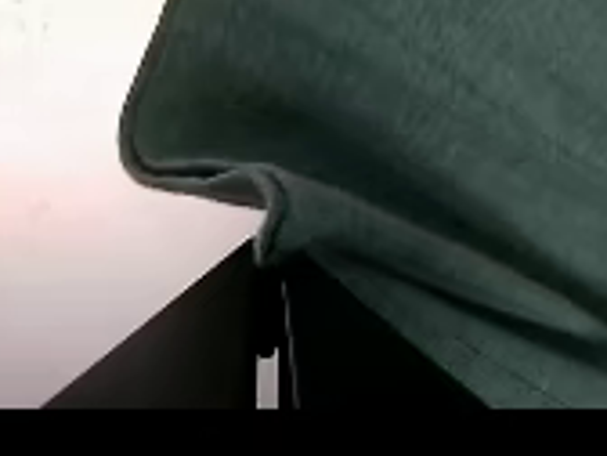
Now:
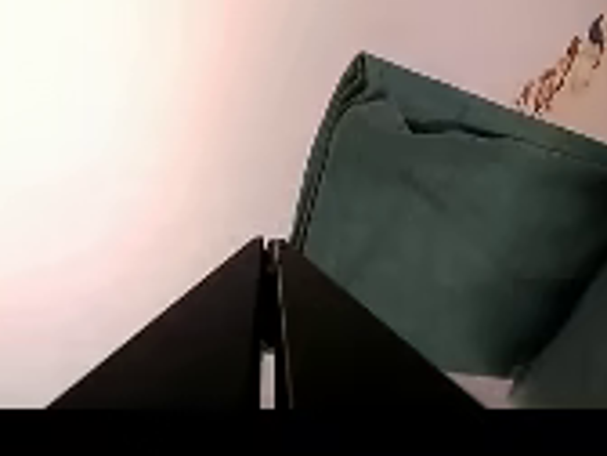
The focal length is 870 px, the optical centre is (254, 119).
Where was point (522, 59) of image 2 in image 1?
out of view
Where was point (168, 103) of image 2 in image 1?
out of view
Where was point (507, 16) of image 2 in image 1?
out of view
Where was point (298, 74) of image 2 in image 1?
out of view
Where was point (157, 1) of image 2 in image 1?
out of view
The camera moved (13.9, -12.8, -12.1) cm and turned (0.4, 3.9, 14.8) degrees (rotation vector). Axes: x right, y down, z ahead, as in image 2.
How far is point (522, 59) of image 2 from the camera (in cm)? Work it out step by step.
Same point in image 1: out of view, so can't triangulate
Estimated depth ≈ 54.6 cm
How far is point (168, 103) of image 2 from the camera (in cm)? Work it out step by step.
Same point in image 1: out of view, so can't triangulate
Estimated depth ≈ 43.3 cm
